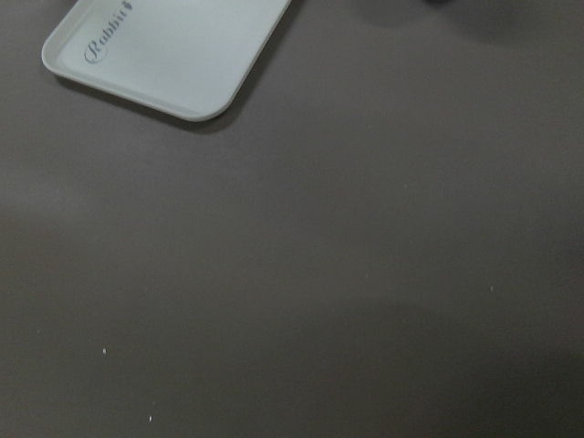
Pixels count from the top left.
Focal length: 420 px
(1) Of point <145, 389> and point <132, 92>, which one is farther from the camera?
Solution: Point <132, 92>.
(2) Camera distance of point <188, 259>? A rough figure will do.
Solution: 35 cm.
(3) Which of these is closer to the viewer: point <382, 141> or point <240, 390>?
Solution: Point <240, 390>.
